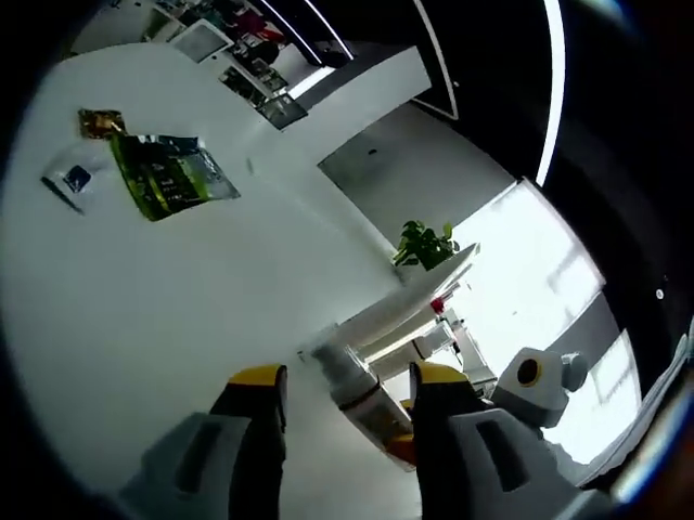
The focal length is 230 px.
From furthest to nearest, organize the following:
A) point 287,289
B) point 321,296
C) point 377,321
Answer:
point 321,296, point 287,289, point 377,321

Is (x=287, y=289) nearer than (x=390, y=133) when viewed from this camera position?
Yes

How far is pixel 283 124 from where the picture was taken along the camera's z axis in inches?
67.39

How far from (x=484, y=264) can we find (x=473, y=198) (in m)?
0.825

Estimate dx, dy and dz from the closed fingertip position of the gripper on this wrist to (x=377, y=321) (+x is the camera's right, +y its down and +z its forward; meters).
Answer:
(0.026, 0.004, 0.074)

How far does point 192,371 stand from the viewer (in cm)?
10.0

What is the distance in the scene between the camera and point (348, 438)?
164 millimetres

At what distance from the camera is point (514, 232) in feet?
7.142

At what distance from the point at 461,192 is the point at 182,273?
116.34 inches

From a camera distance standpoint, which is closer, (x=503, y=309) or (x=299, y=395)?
(x=299, y=395)

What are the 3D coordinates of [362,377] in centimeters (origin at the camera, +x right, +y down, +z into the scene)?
(0.6, 6.3, 11.1)

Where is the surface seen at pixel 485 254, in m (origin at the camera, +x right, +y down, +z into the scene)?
(1.539, -0.069, 2.302)

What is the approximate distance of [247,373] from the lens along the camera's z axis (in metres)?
0.086

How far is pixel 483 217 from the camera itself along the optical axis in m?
2.418

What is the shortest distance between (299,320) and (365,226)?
98.6 cm

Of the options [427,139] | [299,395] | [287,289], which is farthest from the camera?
[427,139]

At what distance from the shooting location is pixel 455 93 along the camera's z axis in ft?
7.473

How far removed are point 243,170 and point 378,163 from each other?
314.7cm

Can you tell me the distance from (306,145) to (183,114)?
2609mm

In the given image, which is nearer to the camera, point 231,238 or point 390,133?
point 231,238

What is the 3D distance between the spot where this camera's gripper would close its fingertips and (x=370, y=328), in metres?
0.080

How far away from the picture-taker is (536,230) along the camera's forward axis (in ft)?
6.664

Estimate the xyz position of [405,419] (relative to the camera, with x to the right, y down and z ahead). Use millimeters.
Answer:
(31, 92, 106)

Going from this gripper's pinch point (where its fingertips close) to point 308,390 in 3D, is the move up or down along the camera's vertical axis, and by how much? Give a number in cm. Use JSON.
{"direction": "down", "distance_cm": 6.3}

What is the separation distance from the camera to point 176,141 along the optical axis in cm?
19.0

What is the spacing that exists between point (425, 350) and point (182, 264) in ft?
0.800

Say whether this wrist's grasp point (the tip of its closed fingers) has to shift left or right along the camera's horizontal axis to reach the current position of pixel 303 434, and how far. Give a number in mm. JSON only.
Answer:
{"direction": "left", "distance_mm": 34}
